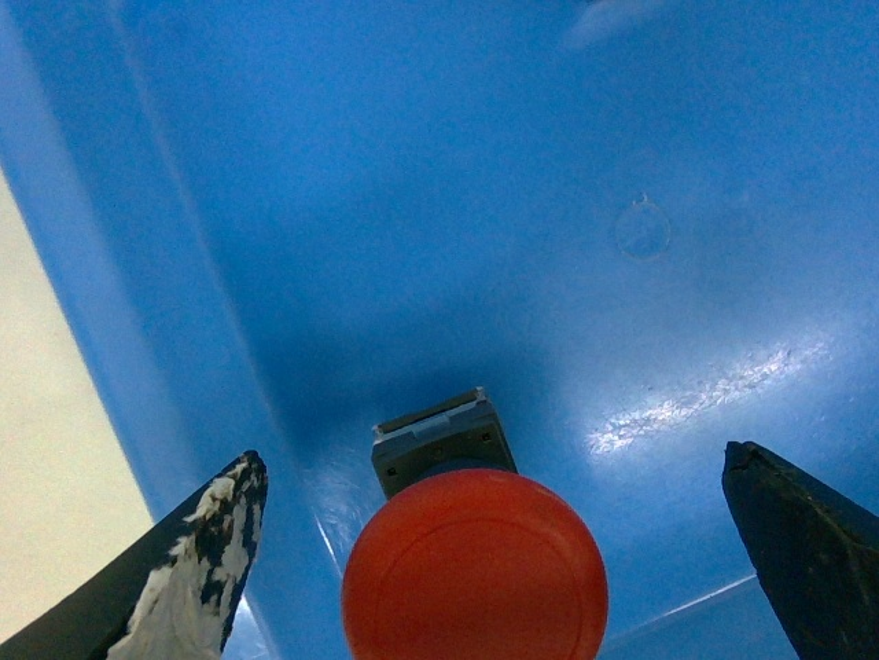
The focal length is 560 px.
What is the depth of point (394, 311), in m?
0.148
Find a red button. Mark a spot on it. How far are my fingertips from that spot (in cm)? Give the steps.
Where the fingertips would meet: at (500, 470), depth ≈ 10.0 cm
Red button: at (474, 564), depth ≈ 7.8 cm
Ahead = object depth − fingertip depth = 7.8 − 10.0 = -2.2 cm
Right of the fingertips ≈ -0.6 cm
Down from the fingertips ≈ 0.8 cm
Straight-line distance = √(ahead² + right² + down²) = √((-2.2)² + (-0.6)² + 0.8²) = 2.4 cm
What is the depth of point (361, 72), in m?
0.144
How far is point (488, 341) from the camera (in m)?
0.150
